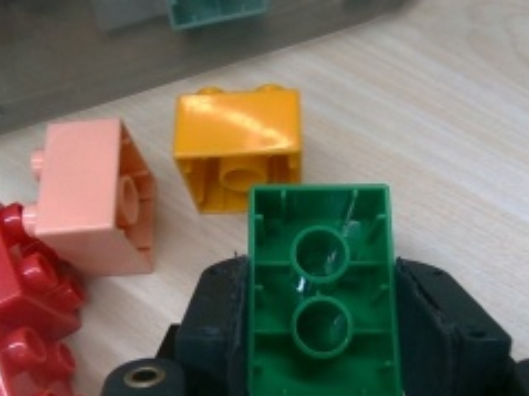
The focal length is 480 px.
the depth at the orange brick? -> about 0.12 meters
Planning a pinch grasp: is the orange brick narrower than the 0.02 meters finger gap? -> nope
